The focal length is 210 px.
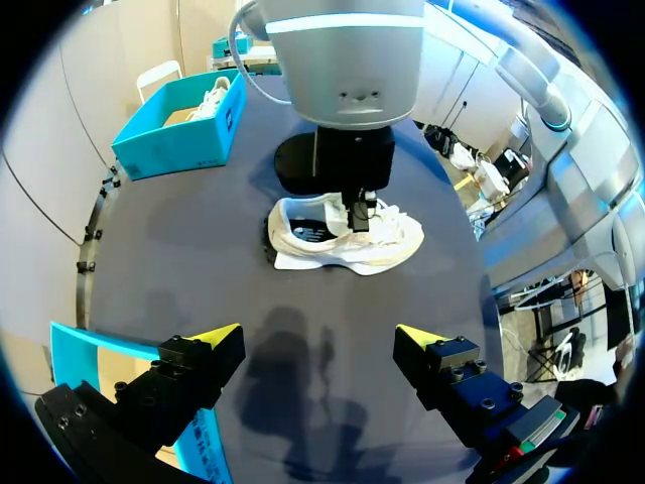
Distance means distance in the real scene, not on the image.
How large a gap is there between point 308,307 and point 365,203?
20.5cm

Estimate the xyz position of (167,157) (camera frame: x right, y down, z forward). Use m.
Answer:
(-0.359, -0.210, 0.375)

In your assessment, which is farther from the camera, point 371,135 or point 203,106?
point 203,106

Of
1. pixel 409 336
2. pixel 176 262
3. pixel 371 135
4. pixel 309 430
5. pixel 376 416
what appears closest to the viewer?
pixel 409 336

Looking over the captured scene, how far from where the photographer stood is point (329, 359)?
0.308 meters

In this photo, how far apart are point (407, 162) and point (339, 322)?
48.2 centimetres

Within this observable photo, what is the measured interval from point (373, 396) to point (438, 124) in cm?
275.2

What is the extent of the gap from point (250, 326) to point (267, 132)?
19.39 inches

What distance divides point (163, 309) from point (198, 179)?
29.6 cm

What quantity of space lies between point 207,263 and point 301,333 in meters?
0.206

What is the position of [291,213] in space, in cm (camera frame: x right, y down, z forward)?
(-4.5, -5.4, 33.4)

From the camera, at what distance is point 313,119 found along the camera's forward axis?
0.401 ft

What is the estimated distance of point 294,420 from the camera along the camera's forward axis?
254 millimetres

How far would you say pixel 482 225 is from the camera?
1034 millimetres

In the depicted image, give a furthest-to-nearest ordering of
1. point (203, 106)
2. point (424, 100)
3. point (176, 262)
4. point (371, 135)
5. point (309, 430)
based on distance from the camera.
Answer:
point (424, 100) → point (203, 106) → point (176, 262) → point (309, 430) → point (371, 135)

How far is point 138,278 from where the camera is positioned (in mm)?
304

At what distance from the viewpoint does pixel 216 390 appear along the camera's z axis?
2.74 inches

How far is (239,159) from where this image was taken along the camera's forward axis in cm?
46.1

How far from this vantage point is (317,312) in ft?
1.118

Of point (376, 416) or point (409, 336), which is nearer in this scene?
point (409, 336)

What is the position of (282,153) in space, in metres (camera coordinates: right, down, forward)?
(-0.039, -0.096, 0.203)

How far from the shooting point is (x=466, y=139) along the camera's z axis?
6.685ft

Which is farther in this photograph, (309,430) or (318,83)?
(309,430)
